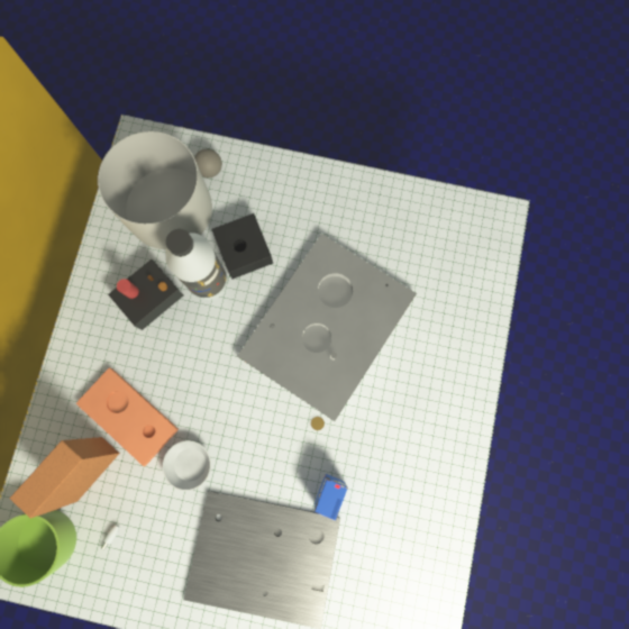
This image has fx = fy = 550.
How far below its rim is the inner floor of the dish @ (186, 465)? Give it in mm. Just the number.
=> 20
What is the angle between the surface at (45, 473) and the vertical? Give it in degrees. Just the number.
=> 90
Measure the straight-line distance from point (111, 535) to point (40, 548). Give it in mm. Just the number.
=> 98
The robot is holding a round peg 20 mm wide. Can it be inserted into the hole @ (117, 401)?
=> yes
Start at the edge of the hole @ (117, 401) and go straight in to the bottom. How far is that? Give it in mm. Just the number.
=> 6
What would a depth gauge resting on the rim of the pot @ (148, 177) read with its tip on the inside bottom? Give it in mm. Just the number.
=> 106
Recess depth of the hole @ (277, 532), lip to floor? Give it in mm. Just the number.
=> 7
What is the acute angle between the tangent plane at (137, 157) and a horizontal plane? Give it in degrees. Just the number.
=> 90
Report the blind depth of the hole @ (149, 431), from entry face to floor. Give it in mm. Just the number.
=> 9
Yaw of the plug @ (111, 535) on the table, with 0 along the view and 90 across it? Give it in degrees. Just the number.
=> 30
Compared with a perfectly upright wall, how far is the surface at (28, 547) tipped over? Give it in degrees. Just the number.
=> 90
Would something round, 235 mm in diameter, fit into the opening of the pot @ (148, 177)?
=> no
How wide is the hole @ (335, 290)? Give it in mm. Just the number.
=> 51
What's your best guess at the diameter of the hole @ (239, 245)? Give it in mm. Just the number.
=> 19
